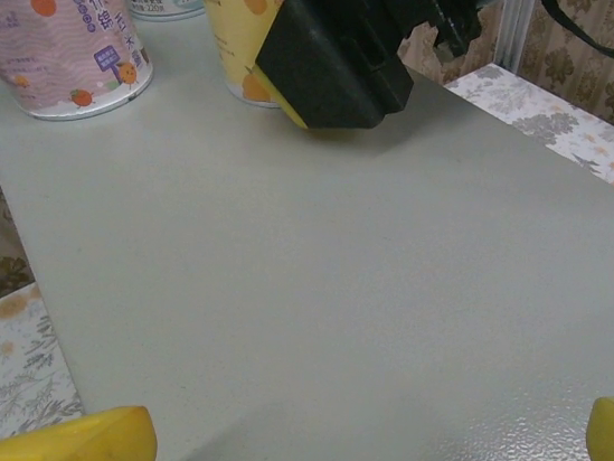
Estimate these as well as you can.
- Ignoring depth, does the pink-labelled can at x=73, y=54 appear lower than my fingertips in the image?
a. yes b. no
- b. no
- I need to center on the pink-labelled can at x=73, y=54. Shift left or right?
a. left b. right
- a. left
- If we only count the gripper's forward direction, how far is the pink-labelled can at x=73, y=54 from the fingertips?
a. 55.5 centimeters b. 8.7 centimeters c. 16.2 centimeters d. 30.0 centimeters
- c. 16.2 centimeters
